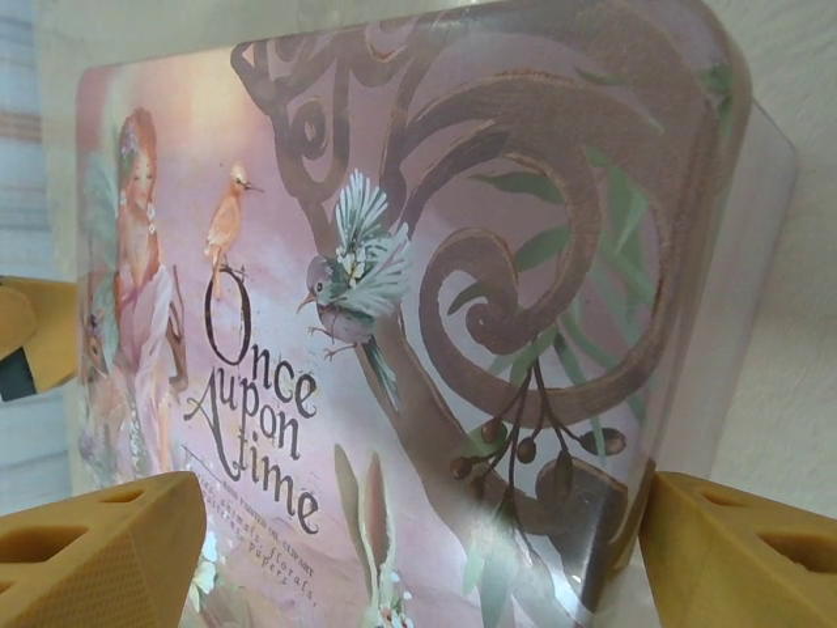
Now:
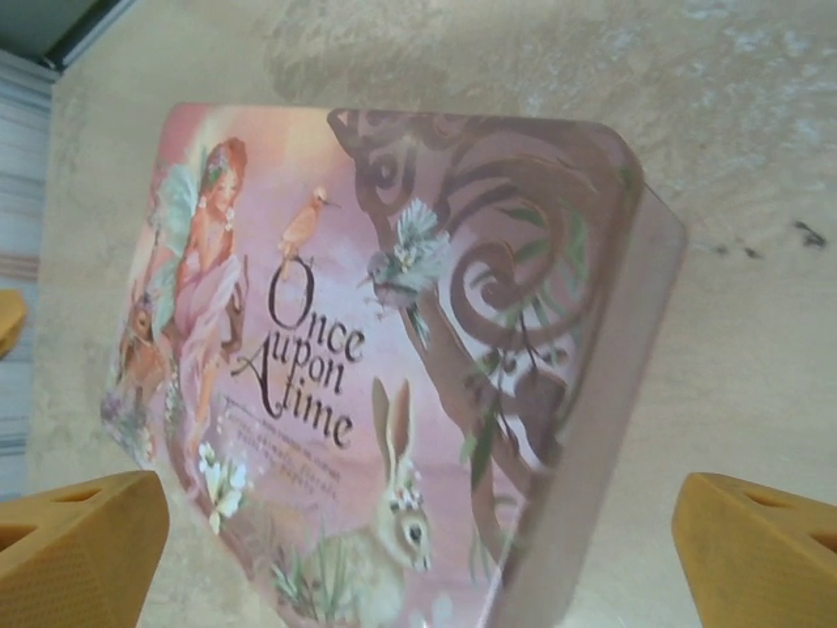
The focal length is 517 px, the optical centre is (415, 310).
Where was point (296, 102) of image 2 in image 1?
out of view
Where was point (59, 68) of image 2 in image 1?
out of view
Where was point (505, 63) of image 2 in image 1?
out of view
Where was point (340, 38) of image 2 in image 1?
out of view
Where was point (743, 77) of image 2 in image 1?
out of view
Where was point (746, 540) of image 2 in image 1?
on the gripper
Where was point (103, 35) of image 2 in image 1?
out of view
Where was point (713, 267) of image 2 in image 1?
out of view
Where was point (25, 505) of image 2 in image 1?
on the gripper
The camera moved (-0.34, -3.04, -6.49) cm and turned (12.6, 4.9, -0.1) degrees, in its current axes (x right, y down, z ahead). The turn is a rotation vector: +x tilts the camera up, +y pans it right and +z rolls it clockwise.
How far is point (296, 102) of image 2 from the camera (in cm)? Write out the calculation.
Match in image 1: out of view, so can't triangulate
Depth ≈ 33.8 cm
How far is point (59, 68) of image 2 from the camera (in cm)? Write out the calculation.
Match in image 1: out of view, so can't triangulate
Depth ≈ 66.4 cm
